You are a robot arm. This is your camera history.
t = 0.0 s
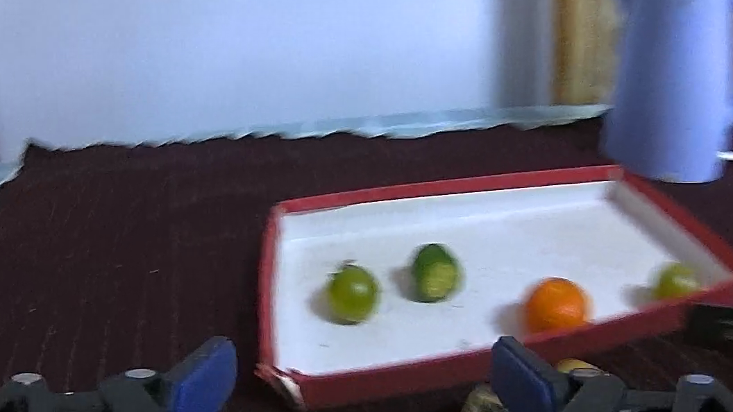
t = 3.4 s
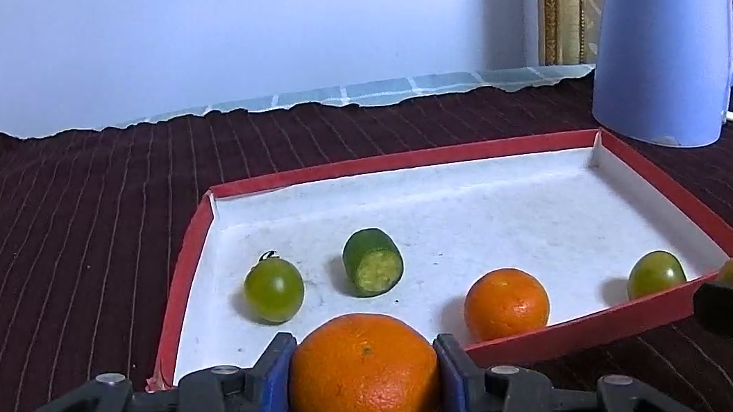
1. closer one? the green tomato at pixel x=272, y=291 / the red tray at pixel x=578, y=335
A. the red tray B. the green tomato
A. the red tray
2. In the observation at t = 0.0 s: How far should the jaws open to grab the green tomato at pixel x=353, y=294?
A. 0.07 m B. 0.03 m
B. 0.03 m
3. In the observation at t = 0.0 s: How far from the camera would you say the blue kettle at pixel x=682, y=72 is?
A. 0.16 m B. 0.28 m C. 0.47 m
C. 0.47 m
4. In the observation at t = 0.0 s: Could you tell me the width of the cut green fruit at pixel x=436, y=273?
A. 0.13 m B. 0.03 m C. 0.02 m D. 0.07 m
B. 0.03 m
